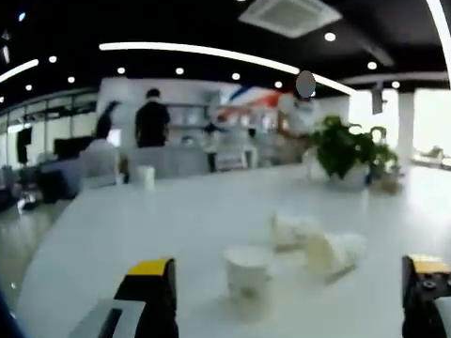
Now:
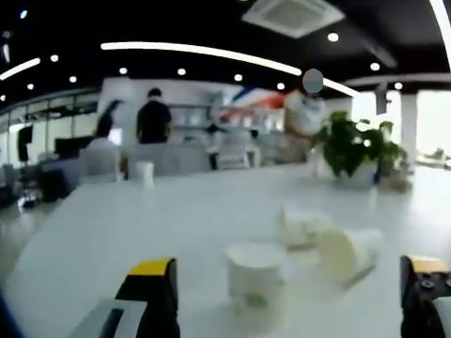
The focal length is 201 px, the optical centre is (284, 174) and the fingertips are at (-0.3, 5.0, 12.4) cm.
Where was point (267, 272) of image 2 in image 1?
[260, 271]
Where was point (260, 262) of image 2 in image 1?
[255, 261]
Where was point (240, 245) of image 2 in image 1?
[236, 247]
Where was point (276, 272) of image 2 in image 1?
[267, 271]
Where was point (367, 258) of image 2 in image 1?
[346, 260]
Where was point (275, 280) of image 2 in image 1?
[267, 279]
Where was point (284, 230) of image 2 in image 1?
[275, 233]
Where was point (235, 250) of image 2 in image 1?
[232, 252]
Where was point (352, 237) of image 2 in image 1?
[334, 241]
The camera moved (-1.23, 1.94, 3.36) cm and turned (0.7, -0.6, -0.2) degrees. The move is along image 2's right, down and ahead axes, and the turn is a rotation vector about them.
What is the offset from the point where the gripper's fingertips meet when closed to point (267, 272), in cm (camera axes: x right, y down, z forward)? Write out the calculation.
Match in image 1: (260, 271)
Lens distortion: too large to triangulate
Depth ≈ 14.9 cm
Right of the camera ≈ -1.4 cm
Down from the camera ≈ 8.0 cm
Offset = (right, down, depth) - fingertips = (-1.4, 8.0, 14.9) - (-0.3, 5.0, 12.4) = (-1.1, 3.0, 2.5) cm
Between the fingers? no
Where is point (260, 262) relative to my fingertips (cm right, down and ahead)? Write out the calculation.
Match in image 1: (255, 261)
Lens distortion: small
With the camera's turn undone = (255, 261) rotated by (-0.7, 0.6, 0.2) degrees = (257, 264)
Parallax in x = 257 - 260 = -3 px, too small to triangulate
Depth ≈ 15.6 cm
Right of the camera ≈ -2.0 cm
Down from the camera ≈ 7.3 cm
Offset = (right, down, depth) - fingertips = (-2.0, 7.3, 15.6) - (-0.3, 5.0, 12.4) = (-1.7, 2.3, 3.2) cm
Between the fingers? no
